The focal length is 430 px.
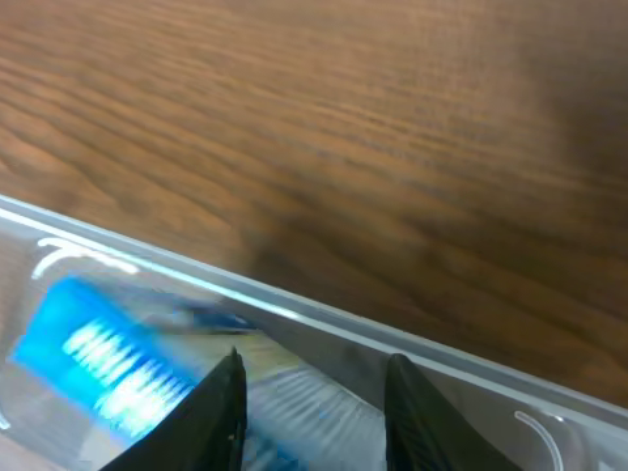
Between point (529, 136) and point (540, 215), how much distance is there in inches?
1.54

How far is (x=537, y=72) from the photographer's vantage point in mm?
208

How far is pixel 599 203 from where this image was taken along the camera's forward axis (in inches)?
7.48

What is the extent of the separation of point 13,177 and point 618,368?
13.22 inches

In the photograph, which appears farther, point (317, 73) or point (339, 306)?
point (317, 73)

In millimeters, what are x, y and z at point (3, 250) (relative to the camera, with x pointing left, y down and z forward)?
(184, 9, 250)

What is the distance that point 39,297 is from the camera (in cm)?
23.8

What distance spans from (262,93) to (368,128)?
0.06 m

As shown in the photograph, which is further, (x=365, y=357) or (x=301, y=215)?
(x=301, y=215)

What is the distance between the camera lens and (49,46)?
0.28 meters

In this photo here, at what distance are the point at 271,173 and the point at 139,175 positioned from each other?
0.08 m

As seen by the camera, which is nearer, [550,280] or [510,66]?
[550,280]

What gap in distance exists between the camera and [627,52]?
201mm

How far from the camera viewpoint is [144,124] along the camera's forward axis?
0.812ft

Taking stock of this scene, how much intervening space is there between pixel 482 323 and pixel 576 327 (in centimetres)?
3.9

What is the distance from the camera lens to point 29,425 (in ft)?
0.73

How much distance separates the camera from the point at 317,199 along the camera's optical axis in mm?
217

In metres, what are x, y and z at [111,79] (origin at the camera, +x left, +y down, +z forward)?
(0.124, -0.096, 0.260)

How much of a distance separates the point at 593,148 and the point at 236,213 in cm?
17.6

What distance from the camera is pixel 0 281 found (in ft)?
0.81

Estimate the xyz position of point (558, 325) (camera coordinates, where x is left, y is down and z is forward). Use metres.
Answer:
(-0.106, 0.039, 0.183)
